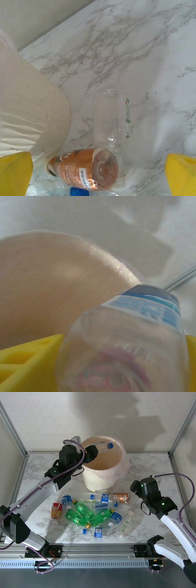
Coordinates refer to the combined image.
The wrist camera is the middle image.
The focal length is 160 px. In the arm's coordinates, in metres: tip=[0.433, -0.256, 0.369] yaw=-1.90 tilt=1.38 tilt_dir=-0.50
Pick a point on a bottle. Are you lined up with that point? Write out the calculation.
Bottle: at (126, 351)
Spot straight below the gripper: (123, 343)
Gap right in the image ≈ -0.013 m
Gap up in the image ≈ -0.015 m
Image right, in the arm's axes = (cos(yaw), sin(yaw)) = (cos(-1.90), sin(-1.90)) = (-0.323, -0.946)
Image up, in the arm's axes = (-sin(yaw), cos(yaw)) = (0.946, -0.323)
Move = gap right * image right + gap up * image up = -0.013 * (-0.323, -0.946) + (-0.015) * (0.946, -0.323) = (-0.010, 0.017) m
Goal = tip + move = (0.433, -0.256) + (-0.010, 0.017) = (0.423, -0.239) m
Distance to move = sqrt((-0.010)^2 + 0.017^2) = 0.01972 m
Lined up (within 0.02 m)? 0.01972 < 0.02, so yes
